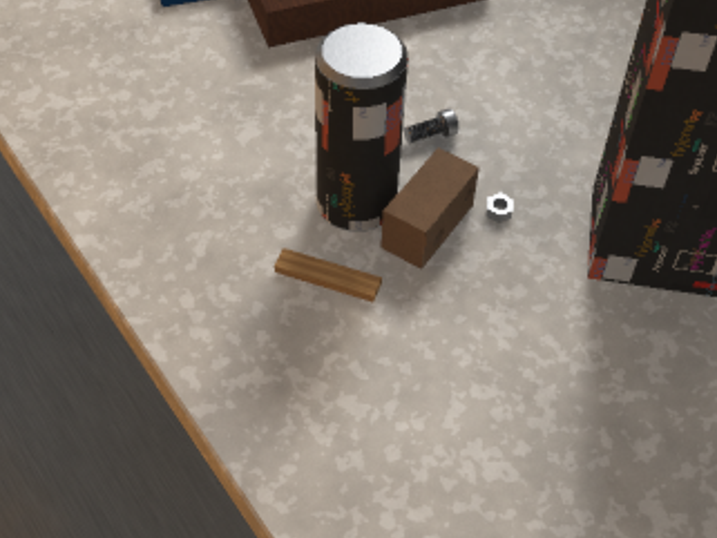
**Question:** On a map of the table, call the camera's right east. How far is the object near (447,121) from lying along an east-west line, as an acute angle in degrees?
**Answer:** 24

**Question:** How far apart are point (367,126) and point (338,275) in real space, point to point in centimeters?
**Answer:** 10.2

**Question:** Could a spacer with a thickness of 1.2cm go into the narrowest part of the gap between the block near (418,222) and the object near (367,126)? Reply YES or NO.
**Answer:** NO

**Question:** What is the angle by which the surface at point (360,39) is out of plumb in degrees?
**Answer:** 90

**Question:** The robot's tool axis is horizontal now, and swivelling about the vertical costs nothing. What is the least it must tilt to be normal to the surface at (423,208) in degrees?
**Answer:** 90

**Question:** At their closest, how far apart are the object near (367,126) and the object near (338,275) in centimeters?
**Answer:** 3.0

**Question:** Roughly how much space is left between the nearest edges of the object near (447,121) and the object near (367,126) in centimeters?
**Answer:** 3.5

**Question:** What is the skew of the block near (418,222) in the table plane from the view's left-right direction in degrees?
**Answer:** 56

